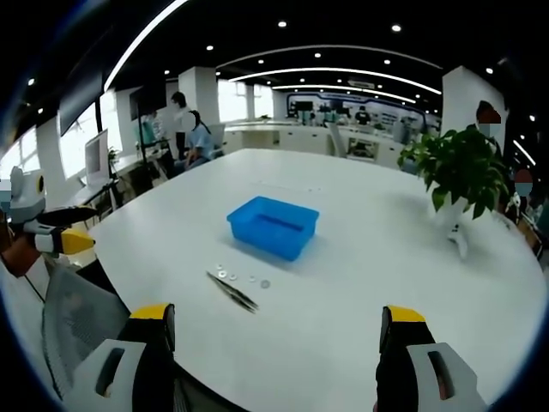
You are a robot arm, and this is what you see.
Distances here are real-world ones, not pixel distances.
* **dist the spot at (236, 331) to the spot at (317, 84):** 6.26 m
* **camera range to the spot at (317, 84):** 4.47 m
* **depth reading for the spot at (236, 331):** 0.22 m
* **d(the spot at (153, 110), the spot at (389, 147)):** 2.83 m
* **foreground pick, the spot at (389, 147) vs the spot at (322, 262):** the spot at (322, 262)
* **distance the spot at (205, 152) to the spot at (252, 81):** 4.68 m
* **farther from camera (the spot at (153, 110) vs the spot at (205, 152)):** the spot at (205, 152)
